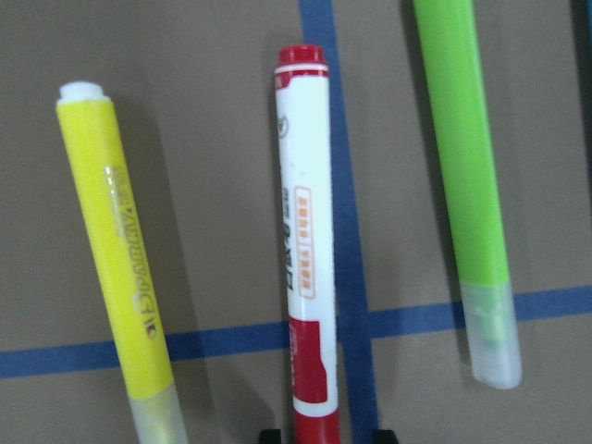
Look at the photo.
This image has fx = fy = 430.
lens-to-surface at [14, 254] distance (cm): 14.4
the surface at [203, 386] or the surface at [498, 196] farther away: surface at [203, 386]
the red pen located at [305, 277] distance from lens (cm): 13.0
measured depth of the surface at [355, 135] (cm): 13.7
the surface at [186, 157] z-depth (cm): 13.8
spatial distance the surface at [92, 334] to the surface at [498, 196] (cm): 14.1
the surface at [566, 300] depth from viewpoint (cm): 14.8
